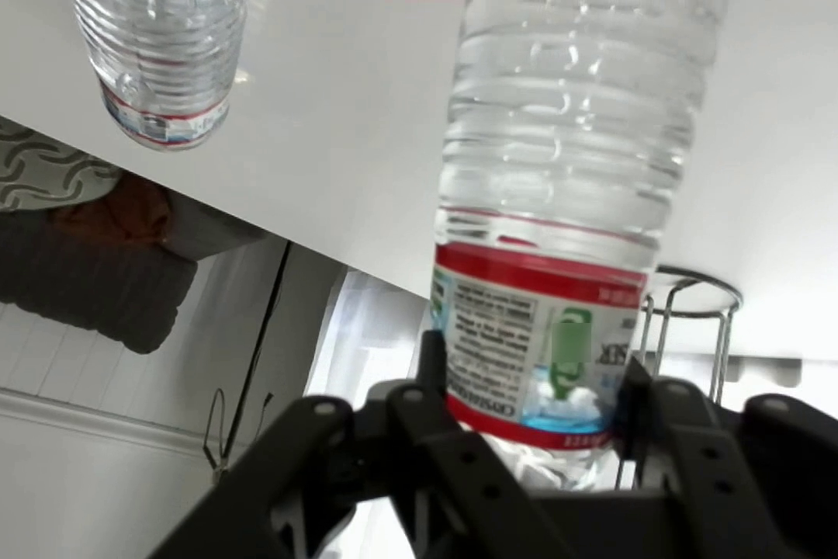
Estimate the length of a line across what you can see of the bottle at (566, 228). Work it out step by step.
Actual size ≈ 5.5 cm
Edge pixels: (439, 198), (657, 250)
Size in pixels = √((657 − 439)² + (250 − 198)²) = 224 px
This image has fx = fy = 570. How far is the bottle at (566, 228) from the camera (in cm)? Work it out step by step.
Depth = focal length × actual size ÷ size in pixels = 570 × 5.5 ÷ 224 = 14.0 cm
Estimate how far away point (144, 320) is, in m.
1.540
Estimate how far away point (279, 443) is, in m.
0.102
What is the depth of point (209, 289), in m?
1.907
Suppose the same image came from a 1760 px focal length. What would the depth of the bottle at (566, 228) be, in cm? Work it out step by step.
Depth = focal length × actual size ÷ size in pixels = 1760 × 5.5 ÷ 224 = 43.2 cm
